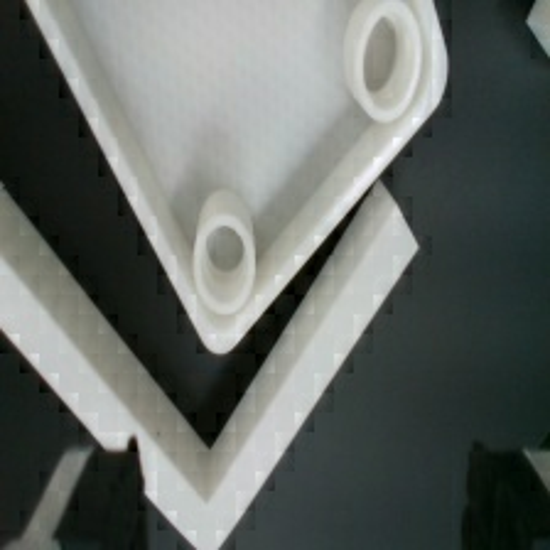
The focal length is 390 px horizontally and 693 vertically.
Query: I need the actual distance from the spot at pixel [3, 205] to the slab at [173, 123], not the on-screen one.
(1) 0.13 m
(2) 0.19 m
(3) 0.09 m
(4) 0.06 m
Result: 3
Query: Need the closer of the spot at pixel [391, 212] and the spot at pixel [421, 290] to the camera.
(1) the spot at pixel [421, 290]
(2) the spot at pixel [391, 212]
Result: 2
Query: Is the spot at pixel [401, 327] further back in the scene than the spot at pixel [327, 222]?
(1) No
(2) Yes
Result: 2
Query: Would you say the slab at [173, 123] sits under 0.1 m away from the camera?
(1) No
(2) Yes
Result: 1
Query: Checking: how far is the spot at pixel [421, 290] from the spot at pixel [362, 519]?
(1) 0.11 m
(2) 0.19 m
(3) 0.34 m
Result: 1
